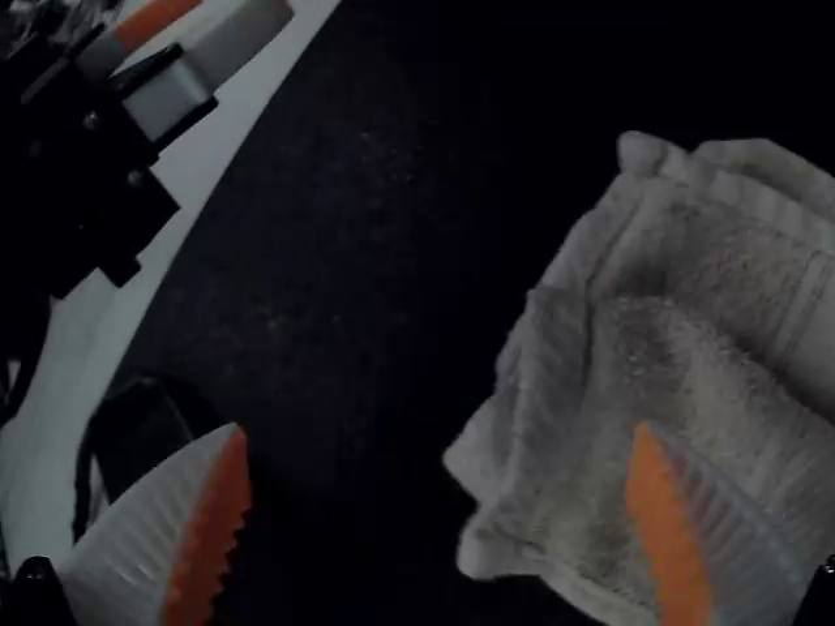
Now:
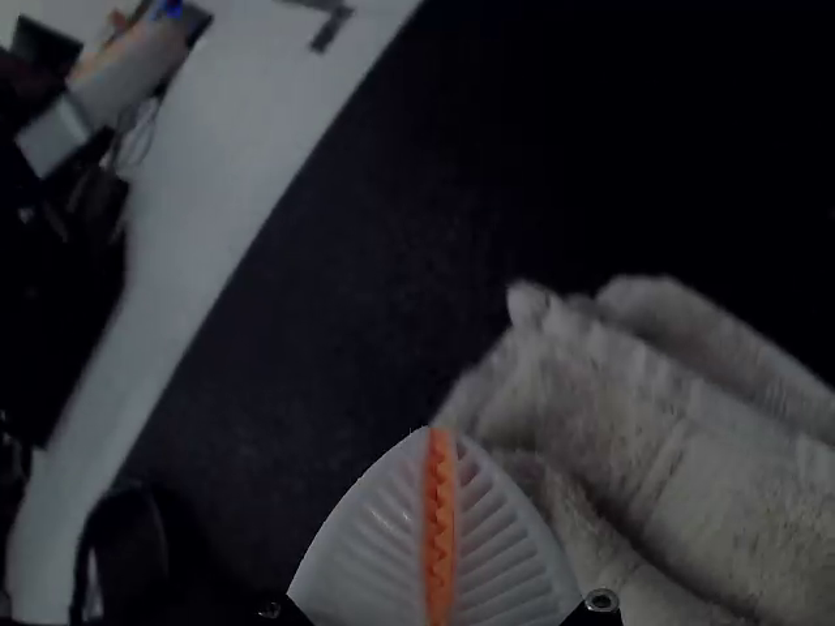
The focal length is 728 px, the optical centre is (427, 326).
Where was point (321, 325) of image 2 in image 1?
[355, 185]
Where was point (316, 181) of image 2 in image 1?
[326, 43]
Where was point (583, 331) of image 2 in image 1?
[708, 176]
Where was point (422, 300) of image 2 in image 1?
[477, 151]
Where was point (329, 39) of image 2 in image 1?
out of view
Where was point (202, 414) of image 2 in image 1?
[216, 294]
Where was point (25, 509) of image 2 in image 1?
[8, 427]
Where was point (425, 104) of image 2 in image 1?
out of view
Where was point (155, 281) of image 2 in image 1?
hidden
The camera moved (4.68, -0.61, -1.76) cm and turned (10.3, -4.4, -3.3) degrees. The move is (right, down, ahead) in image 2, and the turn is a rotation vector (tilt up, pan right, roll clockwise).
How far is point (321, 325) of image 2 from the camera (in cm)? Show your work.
Match in image 1: (355, 185)
Lens distortion: small
Corrected for the turn = (355, 185) rotated by (-10.3, 4.4, 3.3) degrees = (416, 316)
Shift in x = 416 - 321 = 95 px
Pixels from centre = 416 - 427 = -11 px
Depth = (focal length · move right - pixels from centre · move ahead) / shift = (728 · 4.68 - (-11) · (-1.76)) / 95 = (3407.04 - 19.36) / 95 = 3387.68 / 95 = 35.7 cm
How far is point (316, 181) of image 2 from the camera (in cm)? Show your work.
Match in image 1: (326, 43)
Lens distortion: too large to triangulate
Depth by eye ≈ 41.9 cm
